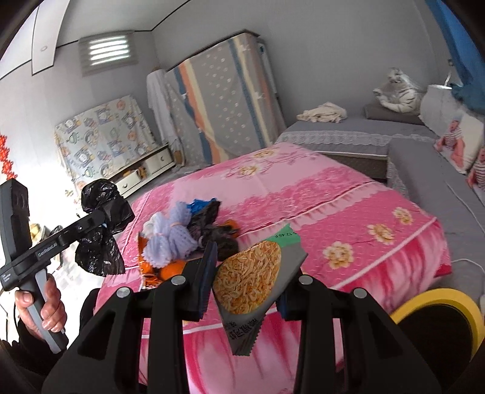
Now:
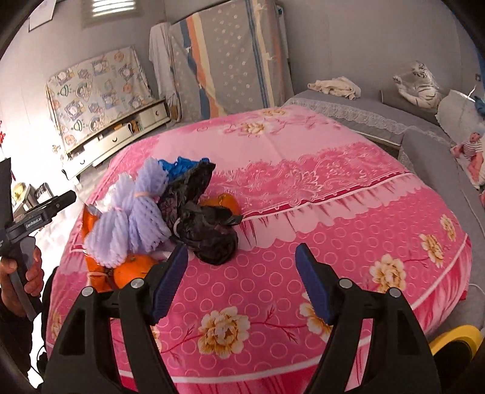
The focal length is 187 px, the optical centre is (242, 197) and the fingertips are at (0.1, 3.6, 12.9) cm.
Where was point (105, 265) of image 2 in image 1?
[156, 266]
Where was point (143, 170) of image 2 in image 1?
[175, 209]
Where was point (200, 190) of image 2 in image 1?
[213, 218]
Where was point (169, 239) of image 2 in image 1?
[196, 249]
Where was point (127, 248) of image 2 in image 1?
[170, 255]
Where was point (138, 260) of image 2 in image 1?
[178, 262]
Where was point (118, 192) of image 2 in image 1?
[158, 225]
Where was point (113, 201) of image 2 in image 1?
[155, 230]
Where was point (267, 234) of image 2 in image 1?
[257, 241]
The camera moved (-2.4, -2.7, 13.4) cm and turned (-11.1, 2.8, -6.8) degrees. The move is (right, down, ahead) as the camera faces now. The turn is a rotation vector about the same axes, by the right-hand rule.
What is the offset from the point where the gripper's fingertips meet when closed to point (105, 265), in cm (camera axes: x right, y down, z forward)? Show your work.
In image 1: (156, 266)
Lens distortion: too large to triangulate
Depth ~ 14.4 cm
Right of the camera ~ -14.2 cm
Down from the camera ~ 7.0 cm
Offset = (right, down, depth) - fingertips = (-14.2, 7.0, 14.4) - (0.1, 3.6, 12.9) = (-14.3, 3.4, 1.5) cm
Between the fingers? no
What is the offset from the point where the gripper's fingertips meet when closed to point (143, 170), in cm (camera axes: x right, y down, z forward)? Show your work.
In image 1: (175, 209)
Lens distortion: too large to triangulate
Depth ~ 22.0 cm
Right of the camera ~ -13.1 cm
Down from the camera ~ -3.5 cm
Offset = (right, down, depth) - fingertips = (-13.1, -3.5, 22.0) - (0.1, 3.6, 12.9) = (-13.2, -7.1, 9.1) cm
Between the fingers? no
